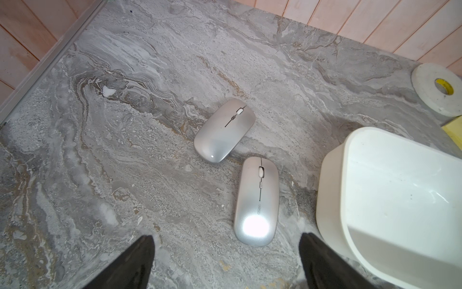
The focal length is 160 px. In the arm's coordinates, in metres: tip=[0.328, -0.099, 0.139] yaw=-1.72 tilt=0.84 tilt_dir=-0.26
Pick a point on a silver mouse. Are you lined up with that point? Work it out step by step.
Silver mouse: pixel (257, 206)
Going straight down, the gripper lands at: (215, 225)
Error right in the picture ~ 0.051 m
Error up in the picture ~ 0.022 m
Picture right, in the arm's axes = (cos(yaw), sin(yaw)) = (cos(-1.72), sin(-1.72)) = (-0.149, -0.989)
Picture up, in the arm's axes = (-sin(yaw), cos(yaw)) = (0.989, -0.149)
Move = error right * picture right + error up * picture up = 0.051 * (-0.149, -0.989) + 0.022 * (0.989, -0.149) = (0.014, -0.054) m
New position = tip + move = (0.328, -0.099) + (0.014, -0.054) = (0.342, -0.153) m
Length of the move = sqrt(0.014**2 + (-0.054)**2) = 0.056 m
Lined up (within 0.02 m)? 0.056 >= 0.02, so no
